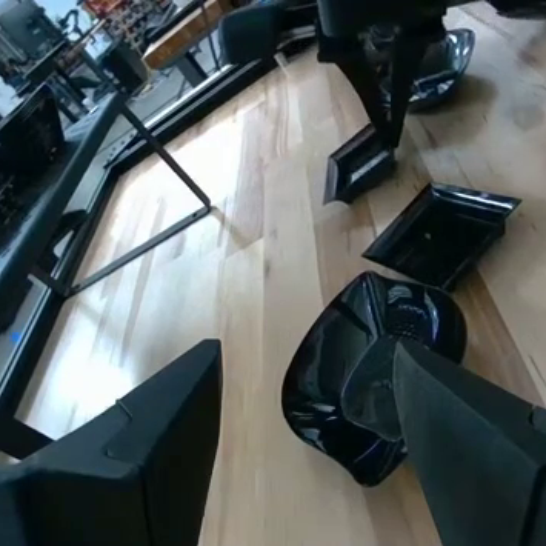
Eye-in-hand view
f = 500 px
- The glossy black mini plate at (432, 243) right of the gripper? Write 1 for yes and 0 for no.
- 1
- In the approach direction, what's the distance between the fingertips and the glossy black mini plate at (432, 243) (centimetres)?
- 17.0 centimetres.
